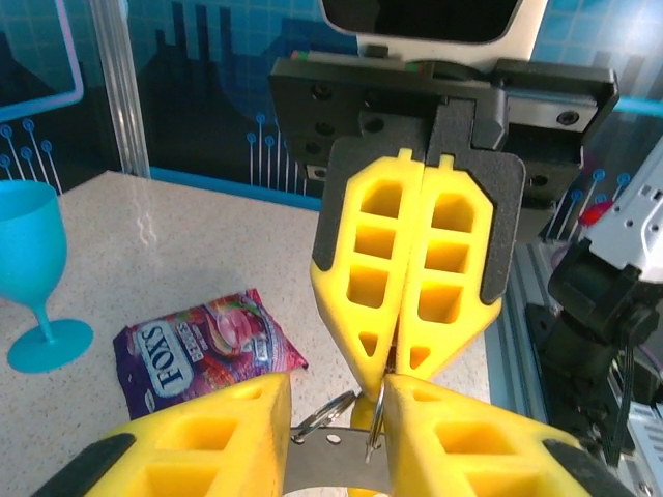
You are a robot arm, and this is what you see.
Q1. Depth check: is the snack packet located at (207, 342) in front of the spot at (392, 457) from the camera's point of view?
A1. No.

